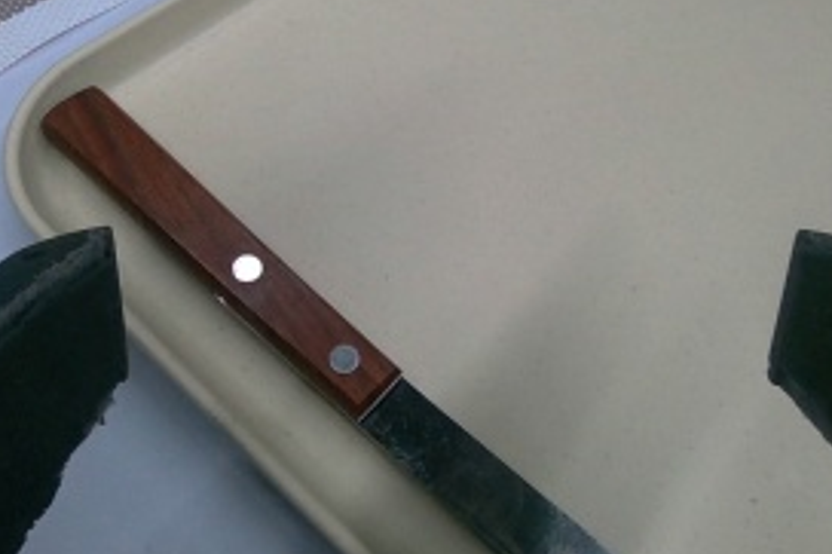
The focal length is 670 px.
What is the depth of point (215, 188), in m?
0.158
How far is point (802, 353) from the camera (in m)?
0.081
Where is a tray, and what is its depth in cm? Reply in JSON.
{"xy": [591, 62], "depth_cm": 19.3}
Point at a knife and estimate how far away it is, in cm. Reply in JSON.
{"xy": [530, 534], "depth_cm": 12.2}
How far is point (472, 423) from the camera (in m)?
0.137
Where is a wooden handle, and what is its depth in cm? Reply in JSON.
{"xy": [90, 127], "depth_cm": 15.1}
